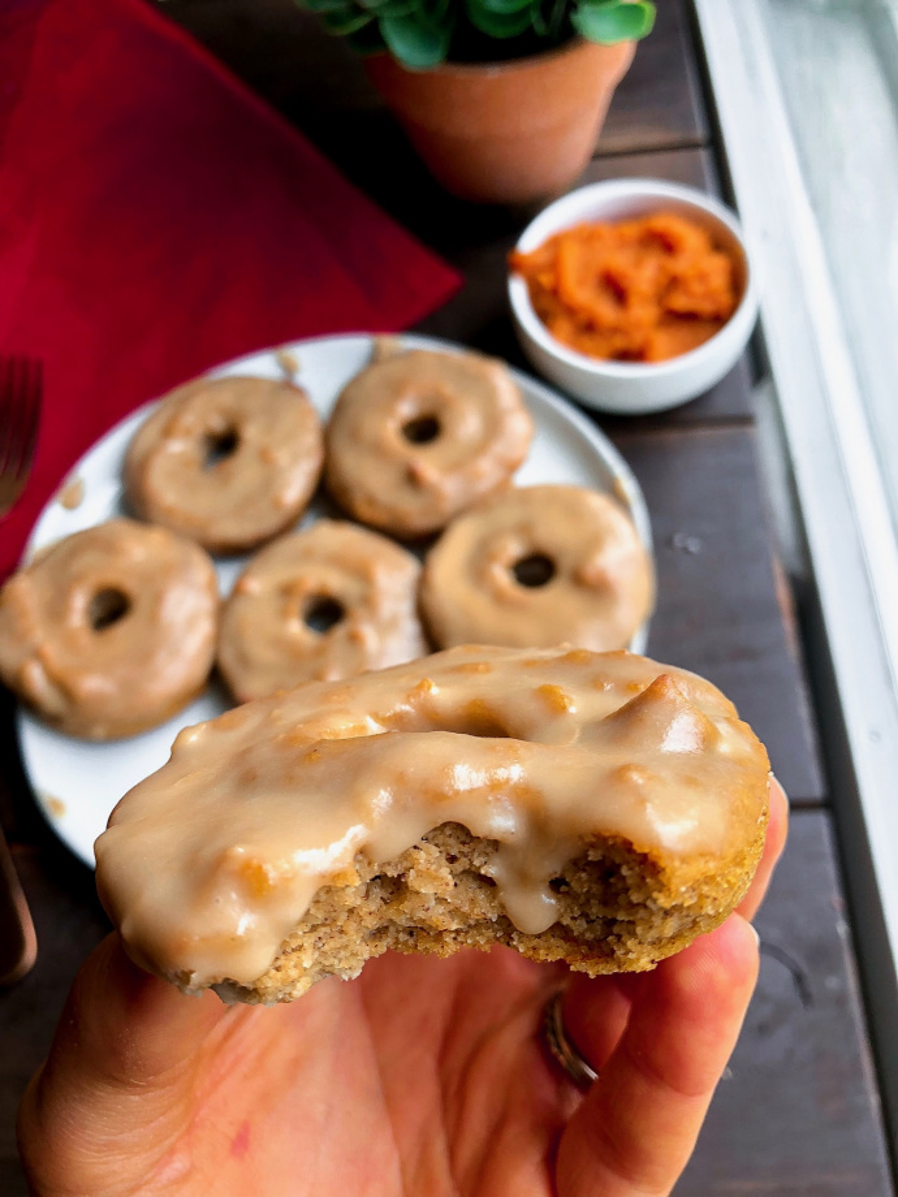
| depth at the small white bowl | 24 inches. |
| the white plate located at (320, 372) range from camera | 25 inches. |
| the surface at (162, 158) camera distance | 27 inches. |
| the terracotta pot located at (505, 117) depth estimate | 24 inches. |
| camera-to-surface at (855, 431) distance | 25 inches. |
